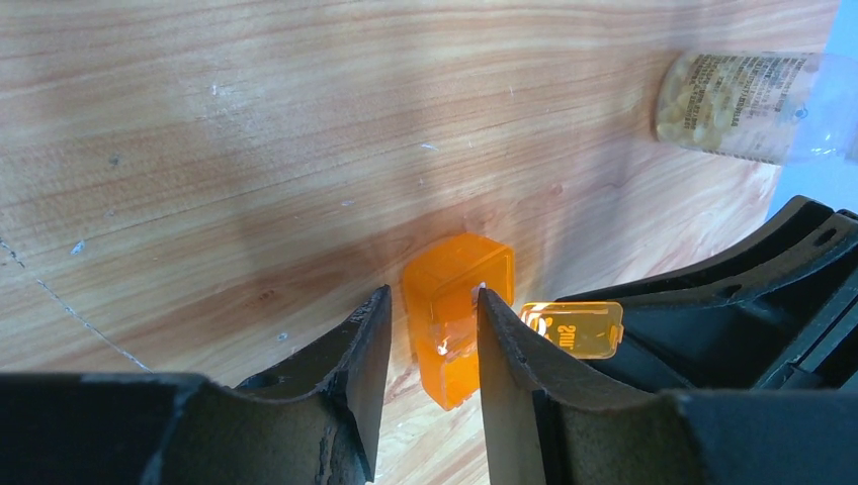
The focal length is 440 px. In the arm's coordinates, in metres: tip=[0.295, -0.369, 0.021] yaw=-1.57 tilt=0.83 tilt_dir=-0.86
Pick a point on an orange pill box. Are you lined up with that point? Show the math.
Orange pill box: at (460, 265)
Spot straight below the gripper: (432, 297)
Offset right in the picture ≈ 0.008 m
Offset up in the picture ≈ 0.012 m
Picture right, in the arm's axes = (cos(yaw), sin(yaw)) = (cos(-1.57), sin(-1.57)) = (0.001, -1.000)
Picture up, in the arm's axes = (-sin(yaw), cos(yaw)) = (1.000, 0.001)
Move = offset right · picture right + offset up · picture up = 0.008 · (0.001, -1.000) + 0.012 · (1.000, 0.001) = (0.012, -0.008) m
Target = tip + move = (0.295, -0.369) + (0.012, -0.008) = (0.307, -0.377) m
Distance to move = √(0.012² + (-0.008)²) = 0.014 m
Lined up (within 0.02 m)? 0.014 < 0.02, so yes
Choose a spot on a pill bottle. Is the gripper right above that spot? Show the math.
Pill bottle: at (728, 106)
Spot straight below the gripper: (432, 297)
Offset right in the picture ≈ 0.163 m
Offset up in the picture ≈ 0.059 m
Picture right, in the arm's axes = (cos(yaw), sin(yaw)) = (cos(-1.57), sin(-1.57)) = (0.001, -1.000)
Picture up, in the arm's axes = (-sin(yaw), cos(yaw)) = (1.000, 0.001)
Move = offset right · picture right + offset up · picture up = 0.163 · (0.001, -1.000) + 0.059 · (1.000, 0.001) = (0.059, -0.163) m
Target = tip + move = (0.295, -0.369) + (0.059, -0.163) = (0.354, -0.532) m
Distance to move = √(0.059² + (-0.163)²) = 0.173 m
Lined up (within 0.02 m)? 0.173 ≥ 0.02, so no
